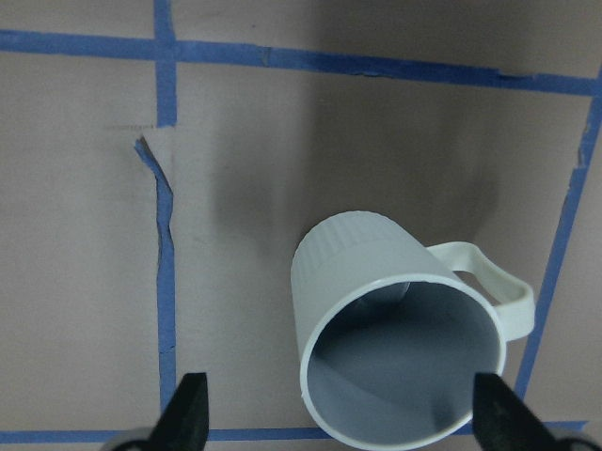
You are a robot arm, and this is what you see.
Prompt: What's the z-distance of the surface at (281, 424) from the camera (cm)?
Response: It's roughly 29.3 centimeters from the lens.

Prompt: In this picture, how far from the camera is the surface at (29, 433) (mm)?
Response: About 275 millimeters from the camera.

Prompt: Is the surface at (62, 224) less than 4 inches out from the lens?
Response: nope

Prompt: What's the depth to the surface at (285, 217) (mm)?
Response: Around 247 millimeters.

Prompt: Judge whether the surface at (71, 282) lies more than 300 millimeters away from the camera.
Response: nope

